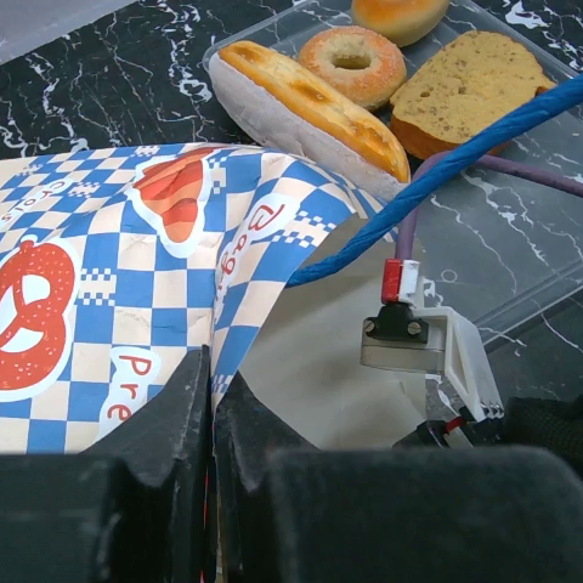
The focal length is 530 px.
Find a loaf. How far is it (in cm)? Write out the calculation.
Position in the image: (482, 78)
Endpoints: (393, 132), (525, 48)
Size in pixels = sqrt((525 - 393)**2 + (132 - 48)**2) = 156 px
True size ~ 12.0 cm
Distance from the camera = focal length * true size / size in pixels = 530 * 12.0 / 156 = 40.8 cm
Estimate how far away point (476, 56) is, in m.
0.407
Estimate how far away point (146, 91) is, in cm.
52.8
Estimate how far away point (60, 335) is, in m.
0.166
